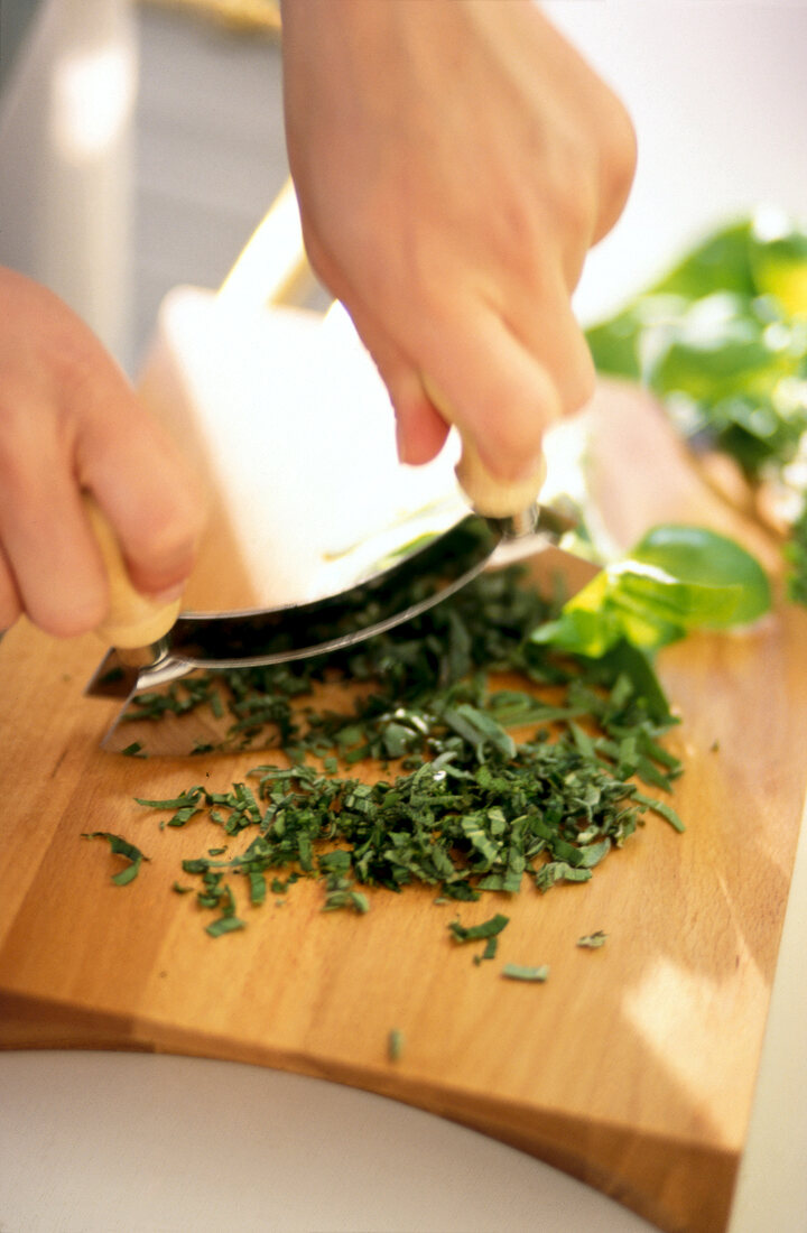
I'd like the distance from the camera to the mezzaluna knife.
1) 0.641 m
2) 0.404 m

1

